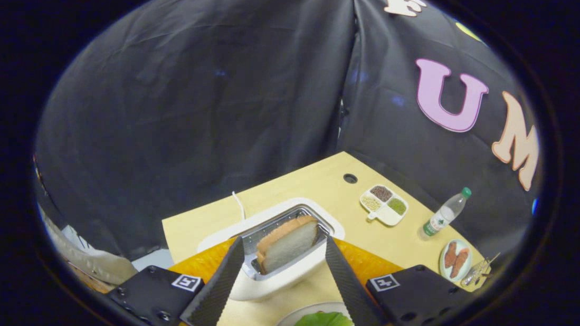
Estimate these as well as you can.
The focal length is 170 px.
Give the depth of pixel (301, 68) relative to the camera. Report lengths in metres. 0.596 m
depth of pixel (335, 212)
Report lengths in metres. 0.464 m
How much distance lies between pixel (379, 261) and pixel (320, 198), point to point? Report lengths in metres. 0.429 m
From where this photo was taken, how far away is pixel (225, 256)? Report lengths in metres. 0.097 m
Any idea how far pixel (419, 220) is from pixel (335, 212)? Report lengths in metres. 0.316 m
